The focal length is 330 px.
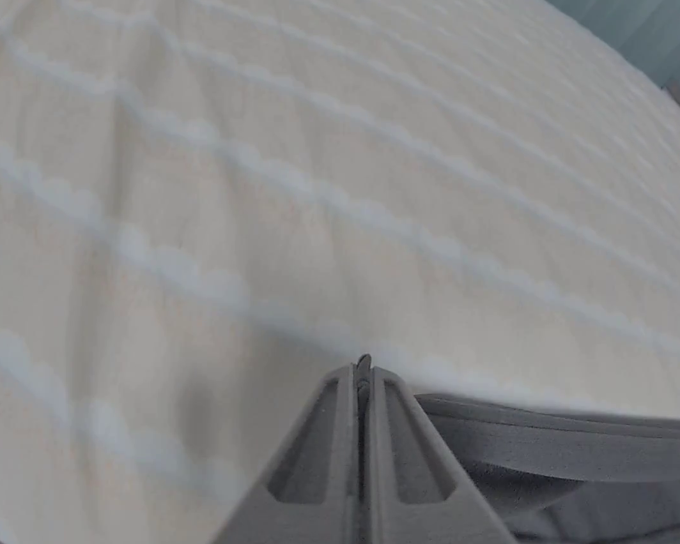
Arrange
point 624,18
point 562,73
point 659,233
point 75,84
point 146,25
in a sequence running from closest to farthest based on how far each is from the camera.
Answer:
point 75,84
point 146,25
point 659,233
point 562,73
point 624,18

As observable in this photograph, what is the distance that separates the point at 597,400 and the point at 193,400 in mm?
251

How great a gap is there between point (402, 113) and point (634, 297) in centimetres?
27.5

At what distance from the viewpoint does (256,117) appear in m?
0.196

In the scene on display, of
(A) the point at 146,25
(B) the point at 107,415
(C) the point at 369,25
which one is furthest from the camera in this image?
(C) the point at 369,25

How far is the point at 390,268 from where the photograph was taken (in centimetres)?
18.6

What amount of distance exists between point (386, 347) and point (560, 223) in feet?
0.651

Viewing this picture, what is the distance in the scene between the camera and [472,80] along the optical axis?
295 millimetres

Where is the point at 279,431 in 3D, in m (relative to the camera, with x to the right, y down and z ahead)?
(-0.026, 0.070, 0.142)

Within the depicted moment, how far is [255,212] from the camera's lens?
0.569 ft

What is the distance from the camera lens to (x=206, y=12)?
0.733 ft

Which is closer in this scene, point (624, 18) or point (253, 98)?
point (253, 98)

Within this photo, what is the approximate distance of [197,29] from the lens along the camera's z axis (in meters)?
0.212

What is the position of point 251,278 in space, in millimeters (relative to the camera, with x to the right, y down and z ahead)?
(-43, 4, 161)

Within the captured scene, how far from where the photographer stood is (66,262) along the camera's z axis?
5.25 inches

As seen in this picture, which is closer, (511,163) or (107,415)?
(107,415)

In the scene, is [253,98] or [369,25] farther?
[369,25]

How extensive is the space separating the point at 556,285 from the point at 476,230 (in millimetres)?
79

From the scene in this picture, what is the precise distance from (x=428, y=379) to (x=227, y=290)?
11.0 centimetres

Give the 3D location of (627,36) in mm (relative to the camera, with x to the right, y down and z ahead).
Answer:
(1197, -910, 843)

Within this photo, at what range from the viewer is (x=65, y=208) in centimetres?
14.1

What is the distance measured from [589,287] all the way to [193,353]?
280 millimetres

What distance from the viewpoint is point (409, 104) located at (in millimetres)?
246
